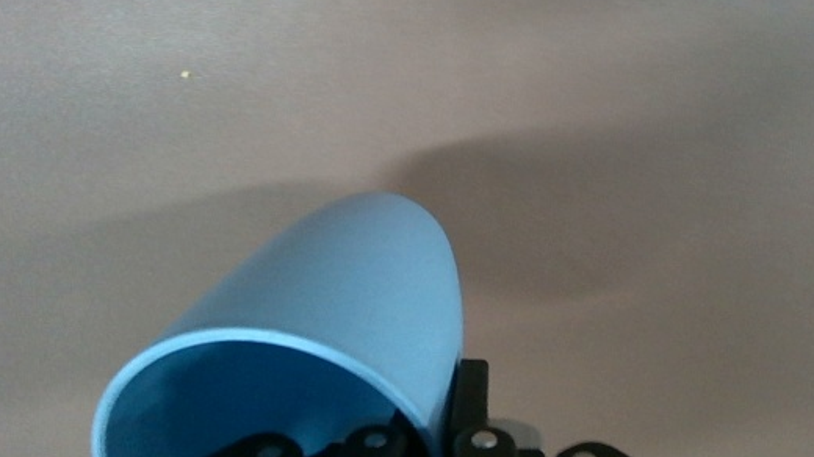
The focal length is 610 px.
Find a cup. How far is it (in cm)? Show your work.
Location: (331, 332)
Edges: (163, 332), (450, 383)
Span in the image = sqrt((450 - 163)^2 + (383 - 332)^2) = 291 px
Actual span: about 6.0 cm
Distance from the camera = focal length * actual span / span in the image = 610 * 6.0 / 291 = 12.6 cm
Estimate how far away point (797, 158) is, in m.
0.272
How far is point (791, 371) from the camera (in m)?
0.307
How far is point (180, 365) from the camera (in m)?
0.151
